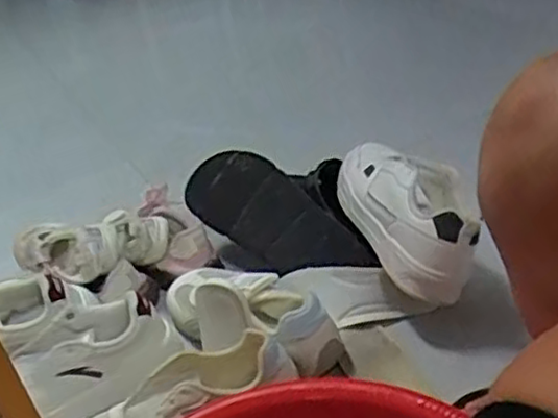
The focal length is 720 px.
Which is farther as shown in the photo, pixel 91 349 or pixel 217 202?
pixel 217 202

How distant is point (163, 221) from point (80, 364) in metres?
0.265

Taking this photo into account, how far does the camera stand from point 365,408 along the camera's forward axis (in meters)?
0.630

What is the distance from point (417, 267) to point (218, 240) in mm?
310

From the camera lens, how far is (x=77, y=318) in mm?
848

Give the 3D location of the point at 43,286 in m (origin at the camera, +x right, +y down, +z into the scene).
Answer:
(-0.272, 0.089, 0.838)

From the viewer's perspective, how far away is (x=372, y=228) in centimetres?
88.4

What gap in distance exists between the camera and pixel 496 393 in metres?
0.289

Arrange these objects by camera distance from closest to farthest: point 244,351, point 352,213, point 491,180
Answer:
1. point 491,180
2. point 244,351
3. point 352,213

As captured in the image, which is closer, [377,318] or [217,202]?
[377,318]

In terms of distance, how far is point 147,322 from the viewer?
835mm

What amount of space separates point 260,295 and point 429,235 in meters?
0.207

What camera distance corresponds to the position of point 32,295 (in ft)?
2.931

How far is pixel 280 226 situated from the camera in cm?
97.2

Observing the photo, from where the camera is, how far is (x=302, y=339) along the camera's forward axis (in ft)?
2.538

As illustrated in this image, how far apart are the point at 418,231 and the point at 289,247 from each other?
190 millimetres

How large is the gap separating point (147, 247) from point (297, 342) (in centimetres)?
30.2

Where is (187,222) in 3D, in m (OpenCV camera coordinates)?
(-0.133, 0.020, 1.051)

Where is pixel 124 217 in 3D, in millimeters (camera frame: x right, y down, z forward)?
(-214, 12, 1009)

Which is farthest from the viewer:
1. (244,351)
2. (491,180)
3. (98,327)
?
(98,327)

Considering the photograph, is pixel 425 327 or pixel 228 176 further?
pixel 228 176

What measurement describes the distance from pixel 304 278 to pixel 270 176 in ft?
0.533

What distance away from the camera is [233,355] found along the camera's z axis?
76.4 centimetres
